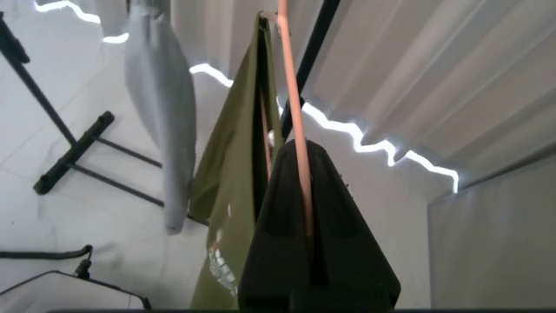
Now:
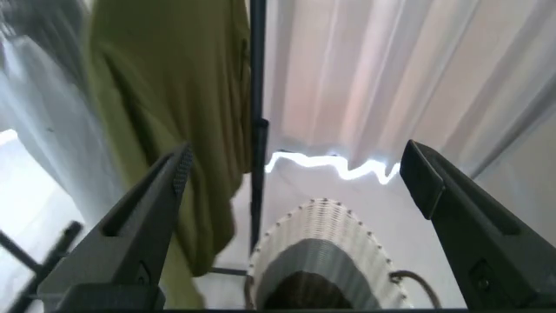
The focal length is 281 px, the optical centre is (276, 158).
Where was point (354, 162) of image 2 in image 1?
[369, 138]
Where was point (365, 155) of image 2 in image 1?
[382, 136]
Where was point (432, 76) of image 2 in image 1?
[477, 85]
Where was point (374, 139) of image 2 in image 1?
[397, 124]
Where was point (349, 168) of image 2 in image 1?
[363, 142]
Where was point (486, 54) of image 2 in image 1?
[542, 82]
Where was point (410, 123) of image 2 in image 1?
[436, 122]
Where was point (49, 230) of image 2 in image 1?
[86, 114]
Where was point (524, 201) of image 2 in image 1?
[502, 227]
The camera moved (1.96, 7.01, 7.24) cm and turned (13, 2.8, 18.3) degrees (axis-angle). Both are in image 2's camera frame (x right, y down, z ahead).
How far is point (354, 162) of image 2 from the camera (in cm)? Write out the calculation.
Match in image 1: (369, 138)
Lens distortion: small
With the camera's turn undone = (369, 138) rotated by (-13, -2.8, -18.3) degrees = (353, 175)
Parallax in y = 175 - 162 = 13 px
Pixels from centre = 175 - 158 = 17 px
Depth = (focal length * move down - pixels from centre * move ahead) / parallax = (281 * 7.01 - 17 * 7.24) / 13 = (1969.81 - 123.08) / 13 = 1846.73 / 13 = 142.1 cm
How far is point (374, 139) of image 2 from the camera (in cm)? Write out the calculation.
Match in image 1: (397, 124)
Lens distortion: small
With the camera's turn undone = (397, 124) rotated by (-13, -2.8, -18.3) degrees = (373, 154)
Parallax in y = 154 - 139 = 15 px
Pixels from centre = 154 - 158 = -4 px
Depth = (focal length * move down - pixels from centre * move ahead) / parallax = (281 * 7.01 - (-4) * 7.24) / 15 = (1969.81 - (-28.96)) / 15 = 1998.77 / 15 = 133.3 cm
